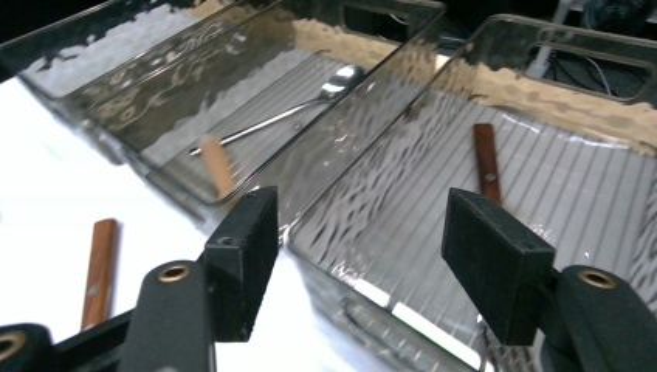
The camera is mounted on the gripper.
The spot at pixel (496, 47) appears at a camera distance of 28.6 cm.
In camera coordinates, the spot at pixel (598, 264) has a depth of 20.7 cm.
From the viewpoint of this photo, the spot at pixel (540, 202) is 24.0 cm away.
